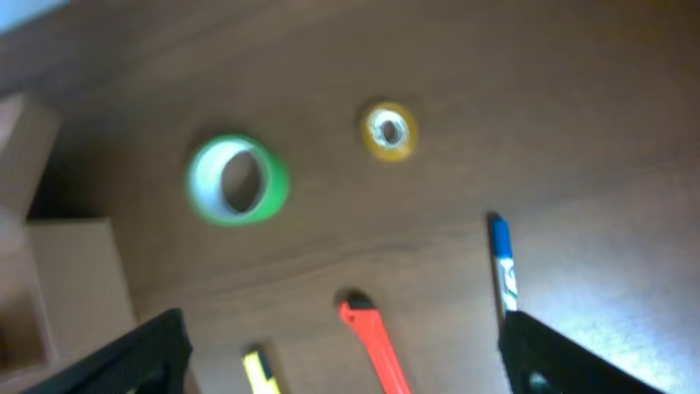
In reality, the yellow tape roll at pixel x=389, y=126 is 5.7 cm wide.
The green tape roll at pixel x=224, y=147 has a width of 10.2 cm.
The camera sees the green tape roll at pixel x=224, y=147 at a depth of 37.0 cm.
